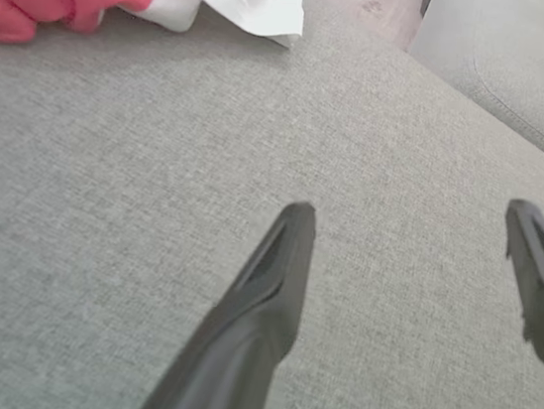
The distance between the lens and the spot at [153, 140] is 20.9 centimeters.
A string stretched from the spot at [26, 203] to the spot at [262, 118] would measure 10.5 centimeters.
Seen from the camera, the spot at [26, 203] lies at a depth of 17.6 centimeters.
